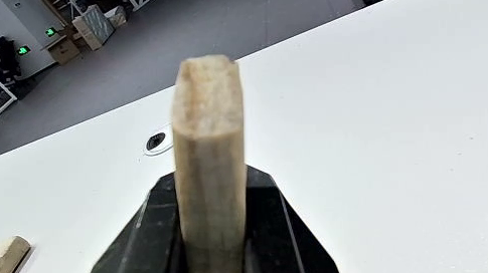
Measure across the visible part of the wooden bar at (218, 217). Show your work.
Physical size ≈ 1.3 cm
Opposite edges: (180, 219), (244, 217)
Size in pixels = √((244 − 180)² + (219 − 217)²) = 64 px
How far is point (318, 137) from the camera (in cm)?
23.5
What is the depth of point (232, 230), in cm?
6.2
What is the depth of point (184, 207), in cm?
6.1
